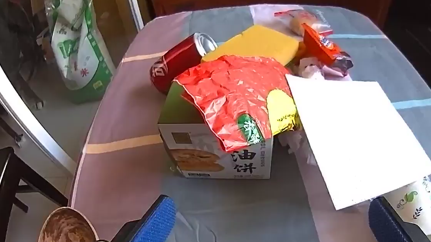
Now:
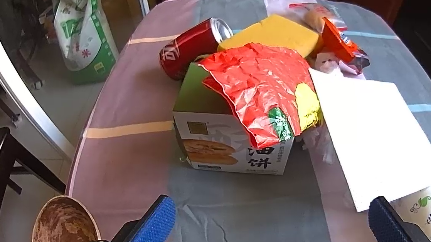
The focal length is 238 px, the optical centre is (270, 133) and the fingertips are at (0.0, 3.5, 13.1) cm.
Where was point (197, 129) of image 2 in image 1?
[182, 139]
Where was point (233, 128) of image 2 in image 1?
[211, 136]
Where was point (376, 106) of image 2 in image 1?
[359, 106]
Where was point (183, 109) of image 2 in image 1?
[167, 121]
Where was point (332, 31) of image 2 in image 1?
[312, 36]
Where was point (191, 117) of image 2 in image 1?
[174, 128]
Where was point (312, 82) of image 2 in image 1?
[289, 87]
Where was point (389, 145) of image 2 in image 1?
[369, 143]
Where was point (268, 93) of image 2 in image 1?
[238, 101]
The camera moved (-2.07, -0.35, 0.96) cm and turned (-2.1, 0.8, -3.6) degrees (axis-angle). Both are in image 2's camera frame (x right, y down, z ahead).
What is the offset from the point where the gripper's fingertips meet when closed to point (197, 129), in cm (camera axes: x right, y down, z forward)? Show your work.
In image 1: (182, 139)
Lens distortion: too large to triangulate
Depth by eye ≈ 18.4 cm
Right of the camera ≈ -5.8 cm
Down from the camera ≈ -0.3 cm
From the fingertips = (right, down, depth) − fingertips = (-5.8, -0.3, 18.4) − (0.0, 3.5, 13.1) = (-5.8, -3.8, 5.3) cm
Between the fingers? no
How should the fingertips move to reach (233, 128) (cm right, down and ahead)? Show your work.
In image 1: (211, 136)
Lens distortion: small
With the camera's turn undone = (211, 136) rotated by (2.1, -0.8, 3.6) degrees = (208, 123)
Parallax in x = 208 − 233 = -25 px
Pixels from centre = 208 − 270 = -62 px
Depth = (focal length × move right − pixels from centre × move ahead) ÷ parallax = (238 × (-2.07) − (-62) × 0.96) ÷ (-25) = (-492.66 − (-59.52)) ÷ (-25) = -433.14 ÷ (-25) = 17.3 cm
Right of the camera = (x − centre x) × depth ÷ focal length = (233 − 270) × 17.3 ÷ 238 = -2.7 cm
Down from the camera = (y − centre y) × depth ÷ focal length = (128 − 133) × 17.3 ÷ 238 = -0.4 cm
From the fingertips = (right, down, depth) − fingertips = (-2.7, -0.4, 17.3) − (0.0, 3.5, 13.1) = (-2.7, -3.9, 4.2) cm
Between the fingers? no
